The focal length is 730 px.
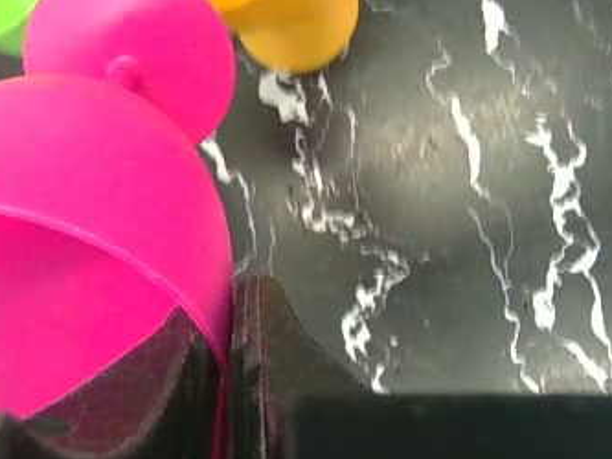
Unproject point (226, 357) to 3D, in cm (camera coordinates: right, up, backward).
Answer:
(-1.3, -2.1, -11.9)

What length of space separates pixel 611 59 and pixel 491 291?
141 mm

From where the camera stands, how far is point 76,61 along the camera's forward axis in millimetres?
183

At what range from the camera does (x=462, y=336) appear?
16.43 inches

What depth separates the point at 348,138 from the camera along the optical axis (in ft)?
1.391

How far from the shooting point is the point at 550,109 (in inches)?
15.81

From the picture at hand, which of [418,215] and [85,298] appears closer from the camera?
[85,298]

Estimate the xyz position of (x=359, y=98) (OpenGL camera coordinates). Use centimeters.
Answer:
(3.1, 7.7, -42.2)

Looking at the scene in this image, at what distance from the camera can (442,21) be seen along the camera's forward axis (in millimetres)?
410

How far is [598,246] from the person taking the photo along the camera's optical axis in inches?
15.77

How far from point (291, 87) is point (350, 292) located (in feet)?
0.416

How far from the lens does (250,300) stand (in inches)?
4.98

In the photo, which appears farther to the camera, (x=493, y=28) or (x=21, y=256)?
(x=493, y=28)

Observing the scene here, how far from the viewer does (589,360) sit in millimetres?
404

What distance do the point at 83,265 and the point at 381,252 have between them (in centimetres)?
26.8

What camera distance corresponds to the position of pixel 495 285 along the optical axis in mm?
412

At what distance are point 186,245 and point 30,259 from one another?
67mm

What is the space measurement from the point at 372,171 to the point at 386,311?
8.2cm

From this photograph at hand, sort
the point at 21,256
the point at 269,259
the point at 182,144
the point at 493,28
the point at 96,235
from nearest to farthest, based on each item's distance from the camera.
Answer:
the point at 96,235 → the point at 182,144 → the point at 21,256 → the point at 493,28 → the point at 269,259

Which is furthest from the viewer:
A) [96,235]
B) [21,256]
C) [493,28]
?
[493,28]

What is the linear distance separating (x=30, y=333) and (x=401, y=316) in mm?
286

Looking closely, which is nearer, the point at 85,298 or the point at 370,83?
the point at 85,298

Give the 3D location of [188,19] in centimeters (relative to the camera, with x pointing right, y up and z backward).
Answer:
(-3.0, 5.4, -18.4)
